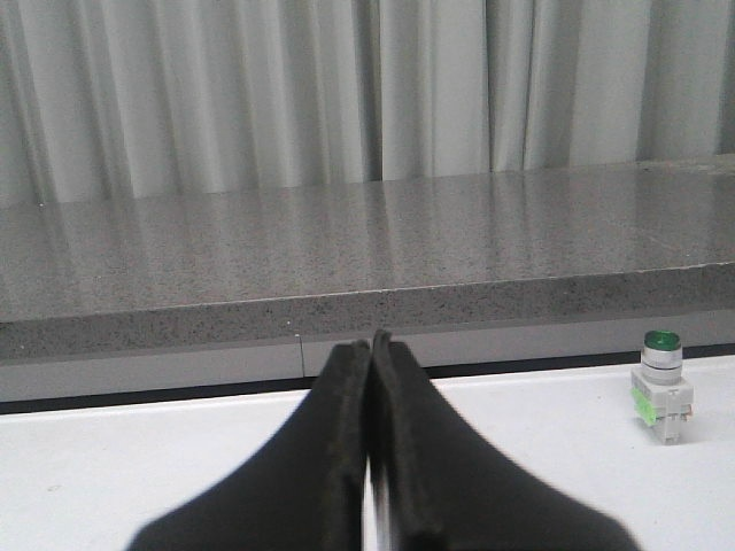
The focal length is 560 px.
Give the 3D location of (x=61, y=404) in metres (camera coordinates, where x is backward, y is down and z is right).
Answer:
(-0.544, 0.148, -0.294)

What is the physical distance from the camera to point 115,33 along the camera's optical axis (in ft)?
3.372

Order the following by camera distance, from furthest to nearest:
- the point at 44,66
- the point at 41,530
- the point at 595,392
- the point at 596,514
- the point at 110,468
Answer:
the point at 44,66, the point at 595,392, the point at 110,468, the point at 41,530, the point at 596,514

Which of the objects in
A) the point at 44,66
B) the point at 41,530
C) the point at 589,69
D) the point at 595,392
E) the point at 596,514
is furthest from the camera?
the point at 589,69

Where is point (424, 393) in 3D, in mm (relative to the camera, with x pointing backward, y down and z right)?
(-96, 24, 10)

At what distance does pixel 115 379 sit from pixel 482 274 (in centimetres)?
36.2

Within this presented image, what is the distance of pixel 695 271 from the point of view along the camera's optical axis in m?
0.508

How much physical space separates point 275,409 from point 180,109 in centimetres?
76.4

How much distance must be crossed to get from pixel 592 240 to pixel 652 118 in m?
0.697

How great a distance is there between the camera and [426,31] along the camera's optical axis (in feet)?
3.495

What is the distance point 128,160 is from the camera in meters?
1.100

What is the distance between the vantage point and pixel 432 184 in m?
1.031

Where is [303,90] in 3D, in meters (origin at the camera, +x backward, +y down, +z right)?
(-1.088, -0.308, -0.125)

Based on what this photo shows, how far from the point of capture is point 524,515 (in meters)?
0.062

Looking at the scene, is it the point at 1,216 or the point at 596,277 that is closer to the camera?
the point at 596,277

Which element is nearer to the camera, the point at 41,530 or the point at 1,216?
the point at 41,530

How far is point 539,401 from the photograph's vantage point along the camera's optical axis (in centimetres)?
49.2

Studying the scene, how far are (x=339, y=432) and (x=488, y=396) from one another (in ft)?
1.476

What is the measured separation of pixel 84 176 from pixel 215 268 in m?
0.645

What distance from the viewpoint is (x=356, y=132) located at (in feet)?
3.597

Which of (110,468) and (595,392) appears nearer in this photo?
(110,468)

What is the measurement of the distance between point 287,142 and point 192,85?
203 mm

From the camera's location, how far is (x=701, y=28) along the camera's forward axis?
3.591 ft
